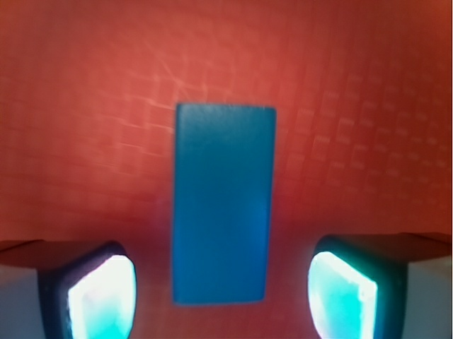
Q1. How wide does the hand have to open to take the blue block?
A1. 2.8cm

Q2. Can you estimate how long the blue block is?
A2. It measures roughly 5.9cm.

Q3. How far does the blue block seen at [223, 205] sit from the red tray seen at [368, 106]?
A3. I'd say 6.8cm.

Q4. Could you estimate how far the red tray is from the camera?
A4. Estimated at 8.5cm.

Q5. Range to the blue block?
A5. 6.7cm, roughly.

